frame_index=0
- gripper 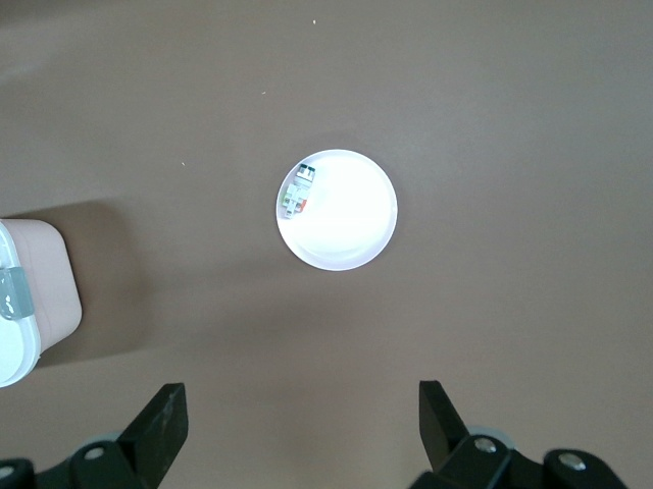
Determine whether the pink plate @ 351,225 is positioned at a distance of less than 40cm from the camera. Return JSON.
{"result": false}
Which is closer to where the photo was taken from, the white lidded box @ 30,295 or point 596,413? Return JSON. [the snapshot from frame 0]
{"result": "white lidded box @ 30,295"}
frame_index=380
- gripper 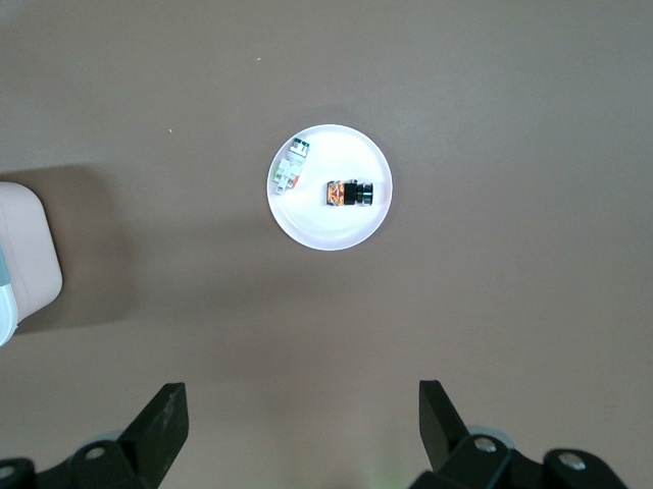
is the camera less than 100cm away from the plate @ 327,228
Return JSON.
{"result": true}
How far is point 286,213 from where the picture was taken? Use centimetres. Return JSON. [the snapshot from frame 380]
{"result_cm": 59.8}
